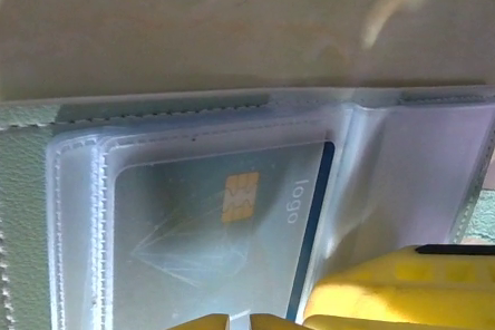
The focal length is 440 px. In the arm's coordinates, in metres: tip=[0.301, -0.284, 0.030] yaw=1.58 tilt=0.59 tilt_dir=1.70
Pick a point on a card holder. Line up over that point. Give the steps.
Card holder: pixel (0, 239)
Where the gripper would land: (210, 276)
Offset right in the image ≈ -0.041 m
Offset up in the image ≈ 0.022 m
Image right, in the arm's axes = (cos(yaw), sin(yaw)) = (cos(1.58), sin(1.58)) = (-0.009, 1.000)
Image up, in the arm's axes = (-sin(yaw), cos(yaw)) = (-1.000, -0.009)
Move = offset right × image right + offset up × image up = -0.041 × (-0.009, 1.000) + 0.022 × (-1.000, -0.009) = (-0.022, -0.041) m
New position = tip + move = (0.301, -0.284) + (-0.022, -0.041) = (0.279, -0.325) m
Distance to move = √((-0.022)² + (-0.041)²) = 0.047 m
Lined up already (within 0.02 m)? 0.047 ≥ 0.02, so no
